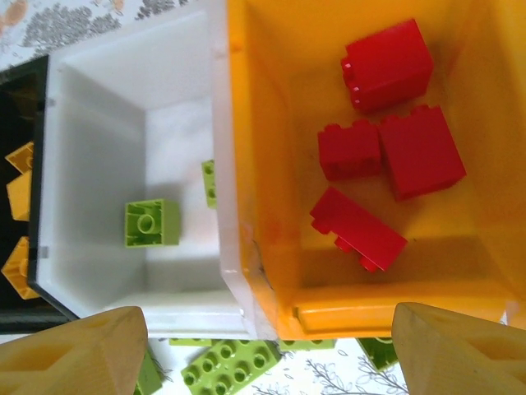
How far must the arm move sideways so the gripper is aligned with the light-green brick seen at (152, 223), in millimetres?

My estimate is 81 millimetres left.

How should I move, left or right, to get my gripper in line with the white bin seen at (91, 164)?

Left, that's it.

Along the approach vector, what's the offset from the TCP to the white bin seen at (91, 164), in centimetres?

12.6 centimetres.

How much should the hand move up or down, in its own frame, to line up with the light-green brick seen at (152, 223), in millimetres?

It's 42 millimetres down.

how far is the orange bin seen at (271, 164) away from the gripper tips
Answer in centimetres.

8.7 centimetres.

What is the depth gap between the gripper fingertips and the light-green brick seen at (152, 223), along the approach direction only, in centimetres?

13.0 centimetres ahead.

